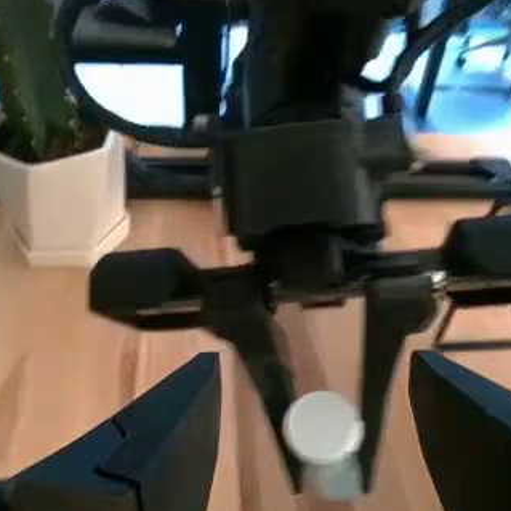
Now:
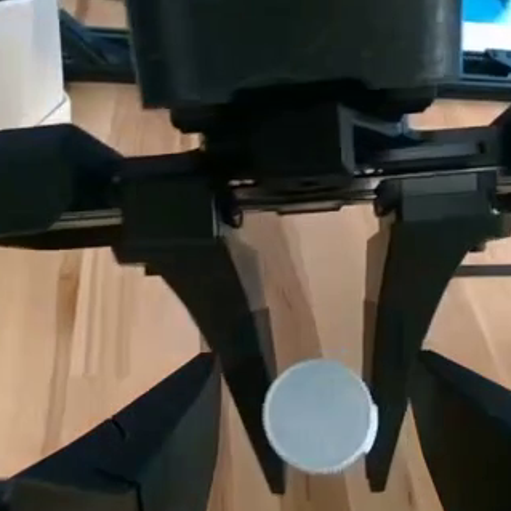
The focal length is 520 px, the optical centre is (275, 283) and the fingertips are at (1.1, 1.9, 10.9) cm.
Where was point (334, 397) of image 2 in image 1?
[335, 413]
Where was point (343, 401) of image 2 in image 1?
[341, 415]
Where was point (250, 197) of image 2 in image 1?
[281, 292]
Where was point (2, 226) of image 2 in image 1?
[131, 309]
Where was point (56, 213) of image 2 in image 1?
[163, 301]
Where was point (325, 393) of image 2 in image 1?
[329, 410]
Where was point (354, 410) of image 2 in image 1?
[349, 421]
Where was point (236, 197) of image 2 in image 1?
[272, 293]
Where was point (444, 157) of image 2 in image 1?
[400, 266]
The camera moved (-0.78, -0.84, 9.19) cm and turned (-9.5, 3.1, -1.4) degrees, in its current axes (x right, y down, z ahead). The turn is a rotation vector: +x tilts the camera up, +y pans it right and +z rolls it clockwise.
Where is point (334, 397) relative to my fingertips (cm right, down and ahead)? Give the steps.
In image 1: (335, 413)
Lens distortion: small
Corrected for the turn = (335, 413) rotated by (9.5, -3.1, 1.4) degrees = (303, 325)
Shift in y = 325 - 397 = -72 px
Pixels from centre = 325 - 283 = 42 px
Depth = (focal length × move down - pixels from centre × move ahead) / shift = (520 × (-0.84) - 42 × 9.19) / (-72) = (-436.8 - 385.98) / (-72) = -822.78 / (-72) = 11.4 cm
Right of the camera = (x - centre x) × depth / focal length = (334 - 275) × 11.4 / 520 = 1.3 cm
Down from the camera = (y - centre y) × depth / focal length = (397 - 283) × 11.4 / 520 = 2.5 cm
Offset = (right, down, depth) - fingertips = (1.3, 2.5, 11.4) - (1.1, 1.9, 10.9) = (0.2, 0.6, 0.5) cm
Between the fingers? yes
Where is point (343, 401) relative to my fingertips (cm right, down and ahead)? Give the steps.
In image 1: (341, 415)
Lens distortion: small
Corrected for the turn = (341, 415) rotated by (9.5, -3.1, 1.4) degrees = (309, 327)
Shift in y = 327 - 401 = -74 px
Pixels from centre = 327 - 283 = 44 px
Depth = (focal length × move down - pixels from centre × move ahead) / shift = (520 × (-0.84) - 44 × 9.19) / (-74) = (-436.8 - 404.36) / (-74) = -841.16 / (-74) = 11.4 cm
Right of the camera = (x - centre x) × depth / focal length = (343 - 275) × 11.4 / 520 = 1.5 cm
Down from the camera = (y - centre y) × depth / focal length = (401 - 283) × 11.4 / 520 = 2.6 cm
Offset = (right, down, depth) - fingertips = (1.5, 2.6, 11.4) - (1.1, 1.9, 10.9) = (0.4, 0.7, 0.5) cm
Between the fingers? yes
